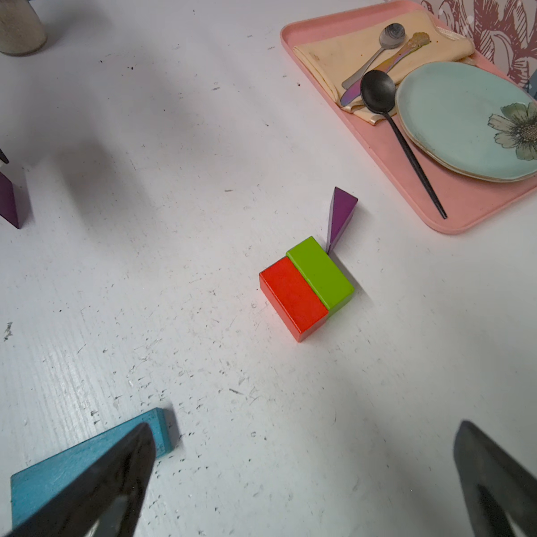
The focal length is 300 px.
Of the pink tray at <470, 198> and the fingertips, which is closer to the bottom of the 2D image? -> The fingertips are closer to the bottom edge than the pink tray at <470, 198>.
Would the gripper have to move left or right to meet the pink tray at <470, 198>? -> Confirmed: right.
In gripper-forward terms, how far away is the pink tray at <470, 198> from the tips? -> 27.7cm or so.
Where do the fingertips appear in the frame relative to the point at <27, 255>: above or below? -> In the frame, the fingertips are below the point at <27, 255>.
